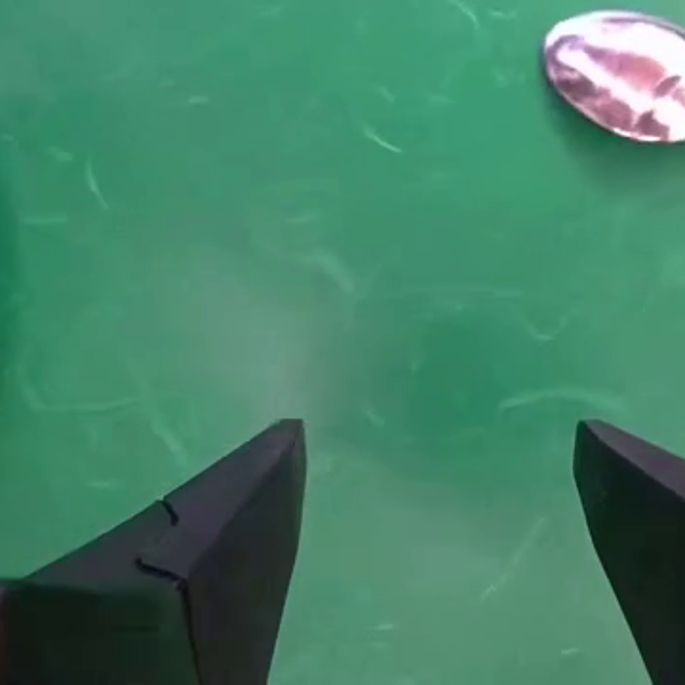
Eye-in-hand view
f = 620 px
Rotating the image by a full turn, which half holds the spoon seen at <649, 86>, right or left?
Right.
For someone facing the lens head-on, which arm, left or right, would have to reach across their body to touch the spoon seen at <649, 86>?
Right.
